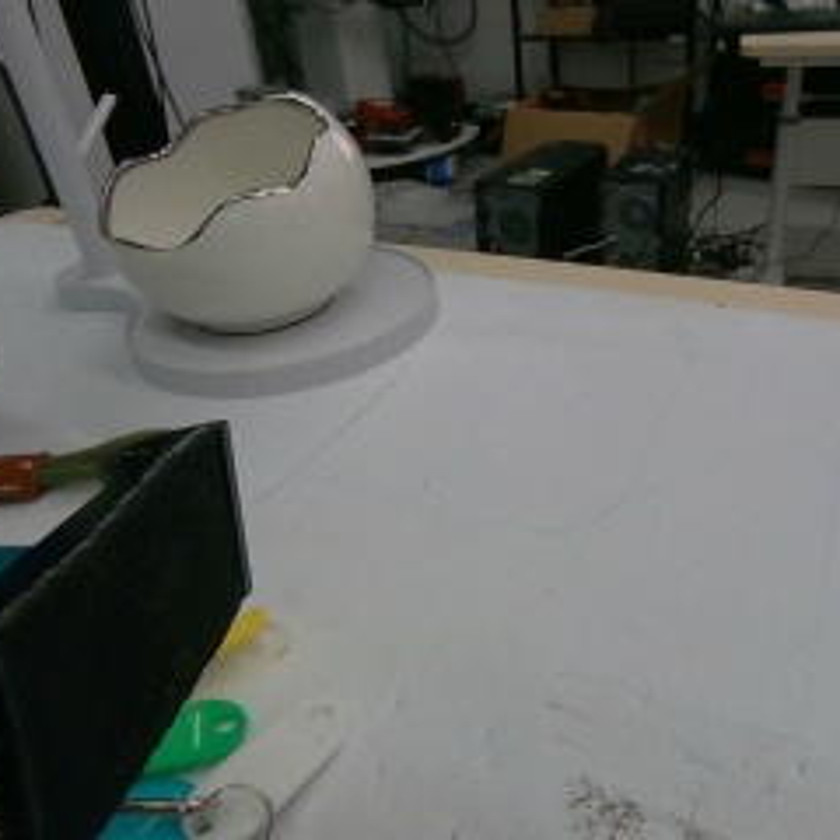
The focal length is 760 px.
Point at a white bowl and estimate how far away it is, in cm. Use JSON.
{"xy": [236, 215], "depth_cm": 32.9}
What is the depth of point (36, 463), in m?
0.304
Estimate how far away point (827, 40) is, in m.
1.220
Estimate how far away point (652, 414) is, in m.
0.327
